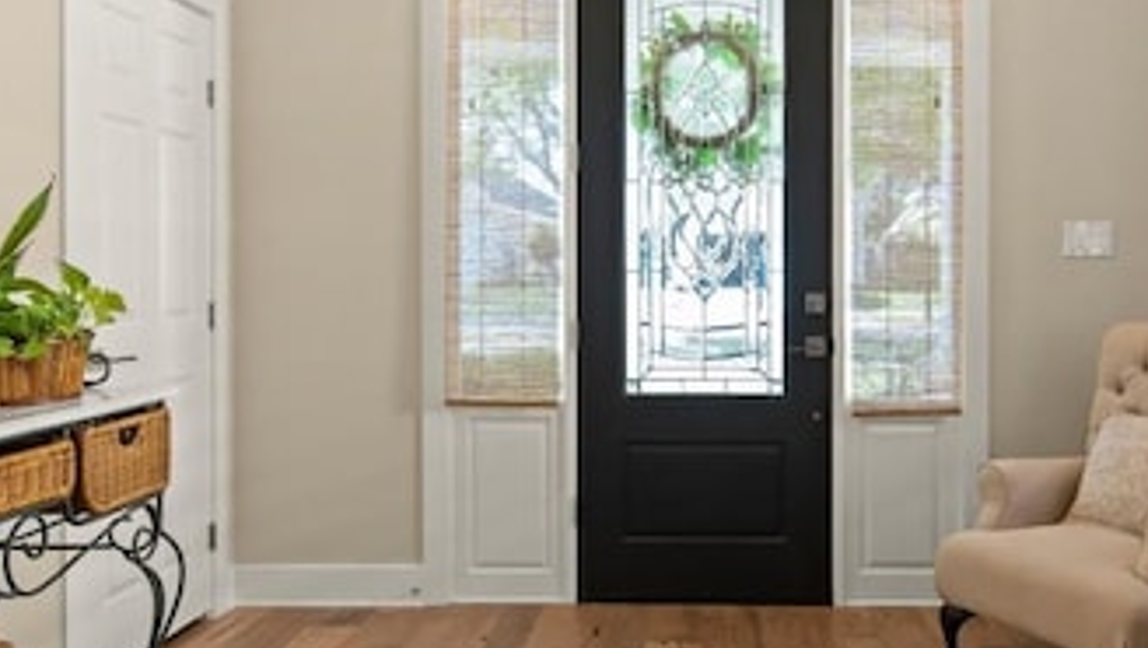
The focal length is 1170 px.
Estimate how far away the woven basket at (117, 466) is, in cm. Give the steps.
Endpoints: (163, 402), (78, 510)
True span ≈ 27.3 cm
Span in the image = √((163 - 78)² + (510 - 402)²) = 137 px
Depth = focal length × true span / span in the image = 1170 × 27.3 / 137 = 233.1 cm
